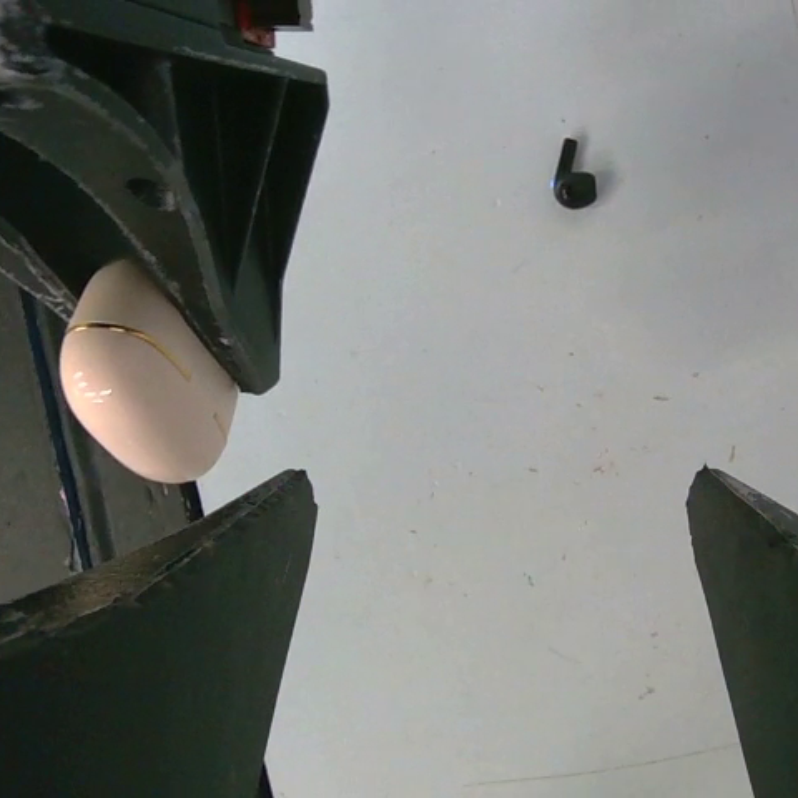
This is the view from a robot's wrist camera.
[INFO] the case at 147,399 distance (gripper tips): 3in.
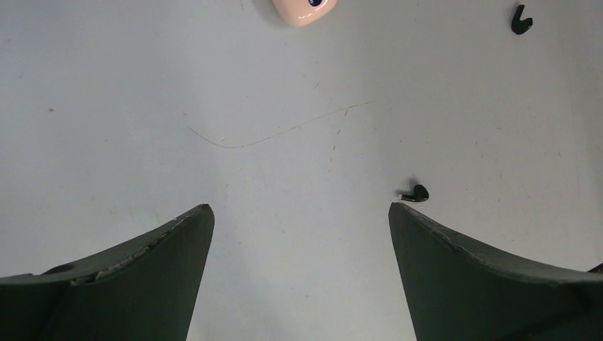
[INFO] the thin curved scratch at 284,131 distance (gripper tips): 5in.
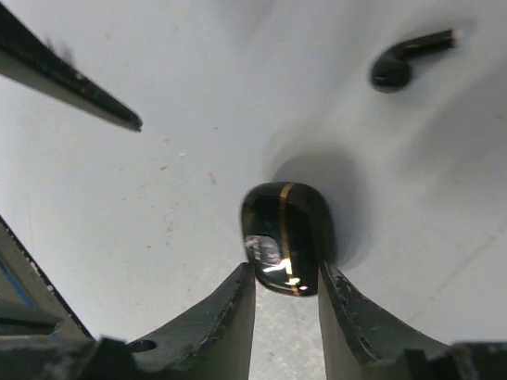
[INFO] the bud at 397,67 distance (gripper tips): 3in.
